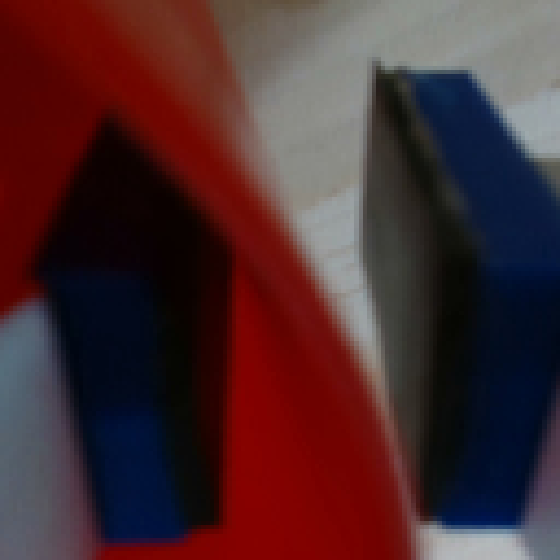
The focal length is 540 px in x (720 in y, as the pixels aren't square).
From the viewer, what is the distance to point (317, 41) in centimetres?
9.7

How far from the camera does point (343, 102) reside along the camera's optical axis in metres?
0.102

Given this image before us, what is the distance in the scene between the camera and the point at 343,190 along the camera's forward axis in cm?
11.1

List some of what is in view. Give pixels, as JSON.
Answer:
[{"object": "red cup wall", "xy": [264, 374]}]

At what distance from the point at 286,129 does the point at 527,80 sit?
0.047 m

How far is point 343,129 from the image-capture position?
105mm

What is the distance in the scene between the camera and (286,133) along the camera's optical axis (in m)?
0.104

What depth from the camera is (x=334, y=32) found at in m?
0.096

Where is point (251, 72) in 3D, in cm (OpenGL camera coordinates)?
(-0.5, 2.8, -9.8)

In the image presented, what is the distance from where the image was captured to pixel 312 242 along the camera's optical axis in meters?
0.117

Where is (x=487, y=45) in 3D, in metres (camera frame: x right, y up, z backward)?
(0.038, 0.032, -0.101)

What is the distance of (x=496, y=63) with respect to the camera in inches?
4.03

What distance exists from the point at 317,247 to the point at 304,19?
0.121ft

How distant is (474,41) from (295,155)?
0.036m
